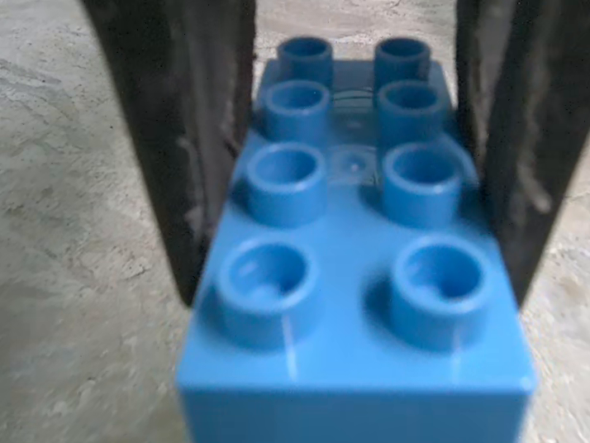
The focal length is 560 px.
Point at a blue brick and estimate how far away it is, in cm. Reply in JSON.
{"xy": [356, 376], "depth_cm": 5.0}
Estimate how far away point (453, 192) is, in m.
0.063
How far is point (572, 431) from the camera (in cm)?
14.0
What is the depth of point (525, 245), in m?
0.062
